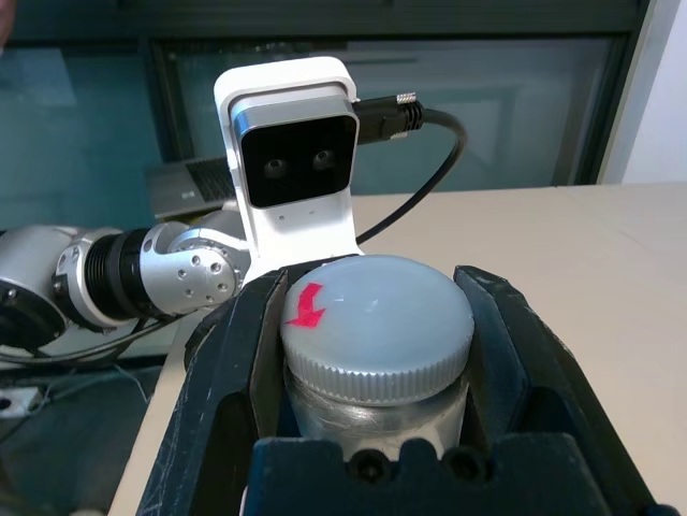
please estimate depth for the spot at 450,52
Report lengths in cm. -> About 127.1 cm.
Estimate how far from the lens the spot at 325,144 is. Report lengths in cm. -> 16.7 cm from the camera.
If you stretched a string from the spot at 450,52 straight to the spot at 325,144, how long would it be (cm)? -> They're about 129.2 cm apart.
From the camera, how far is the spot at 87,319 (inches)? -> The spot at 87,319 sits about 10.6 in away.
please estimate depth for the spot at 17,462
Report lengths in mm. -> Looks like 1165 mm.
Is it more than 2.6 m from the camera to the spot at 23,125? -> No
